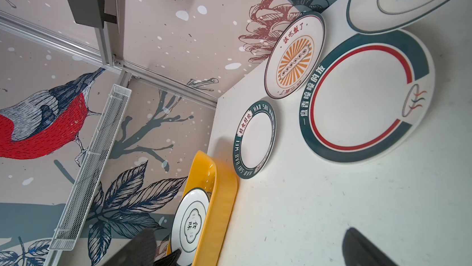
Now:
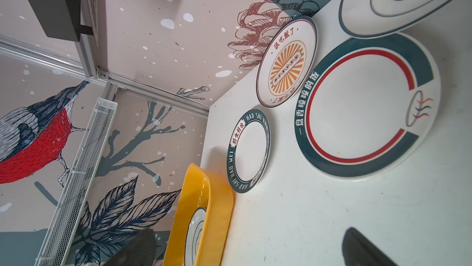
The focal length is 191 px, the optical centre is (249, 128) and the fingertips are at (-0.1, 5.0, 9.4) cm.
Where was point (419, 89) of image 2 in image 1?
[416, 82]
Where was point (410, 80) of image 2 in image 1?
[408, 74]
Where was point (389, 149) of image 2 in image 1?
[385, 137]
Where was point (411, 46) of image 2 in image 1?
[412, 42]
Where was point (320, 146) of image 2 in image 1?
[322, 135]
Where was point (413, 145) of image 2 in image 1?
[406, 133]
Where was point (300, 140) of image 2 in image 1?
[304, 129]
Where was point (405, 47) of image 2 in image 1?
[406, 43]
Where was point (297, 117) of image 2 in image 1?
[302, 108]
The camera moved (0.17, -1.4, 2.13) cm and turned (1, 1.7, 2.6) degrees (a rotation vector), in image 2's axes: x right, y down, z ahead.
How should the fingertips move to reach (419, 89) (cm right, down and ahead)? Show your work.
Match in image 1: (416, 82)
Lens distortion: small
Corrected for the turn = (416, 82) rotated by (-1, -1.7, -2.6) degrees = (403, 79)
Disparity in x = 403 - 419 = -16 px
Pixels from centre = 403 - 249 = 154 px
Depth = (focal length * move right - pixels from centre * move ahead) / disparity = (191 * 0.17 - 154 * 2.13) / (-16) = (32.47 - 328.02) / (-16) = -295.55 / (-16) = 18.5 cm
Right of the camera ≈ 16.6 cm
Down from the camera ≈ -3.6 cm
Offset = (right, down, depth) - fingertips = (16.6, -3.6, 18.5) - (-0.1, 5.0, 9.4) = (16.7, -8.6, 9.1) cm
Between the fingers? no
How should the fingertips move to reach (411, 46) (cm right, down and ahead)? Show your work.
Match in image 1: (412, 42)
Lens distortion: small
Corrected for the turn = (412, 42) rotated by (-1, -1.7, -2.6) degrees = (397, 41)
Disparity in x = 397 - 411 = -14 px
Pixels from centre = 397 - 249 = 148 px
Depth = (focal length * move right - pixels from centre * move ahead) / disparity = (191 * 0.17 - 148 * 2.13) / (-14) = (32.47 - 315.24) / (-14) = -282.77 / (-14) = 20.2 cm
Right of the camera ≈ 17.3 cm
Down from the camera ≈ -8.1 cm
Offset = (right, down, depth) - fingertips = (17.3, -8.1, 20.2) - (-0.1, 5.0, 9.4) = (17.4, -13.1, 10.8) cm
Between the fingers? no
